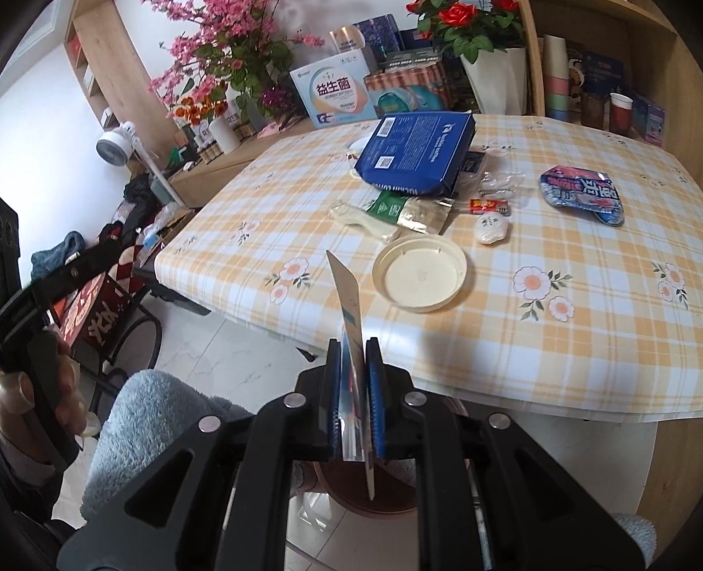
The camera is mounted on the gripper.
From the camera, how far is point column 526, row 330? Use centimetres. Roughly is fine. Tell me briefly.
The camera is 19 centimeters from point column 526, row 330.

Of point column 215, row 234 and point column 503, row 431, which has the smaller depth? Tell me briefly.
Looks like point column 503, row 431.

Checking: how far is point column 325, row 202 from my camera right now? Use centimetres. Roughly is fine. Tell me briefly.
The depth is 41 centimeters.

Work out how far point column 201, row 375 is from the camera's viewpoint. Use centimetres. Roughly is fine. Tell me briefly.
Maybe 92 centimeters.

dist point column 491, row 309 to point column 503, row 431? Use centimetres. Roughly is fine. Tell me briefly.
I get 18 centimeters.

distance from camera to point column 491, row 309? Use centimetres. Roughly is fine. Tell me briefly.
Roughly 22 centimeters.

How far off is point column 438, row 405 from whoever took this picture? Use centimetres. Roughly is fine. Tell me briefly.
Looks like 7 centimeters.

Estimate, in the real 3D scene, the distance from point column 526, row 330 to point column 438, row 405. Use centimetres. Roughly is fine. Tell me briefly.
About 17 centimeters.

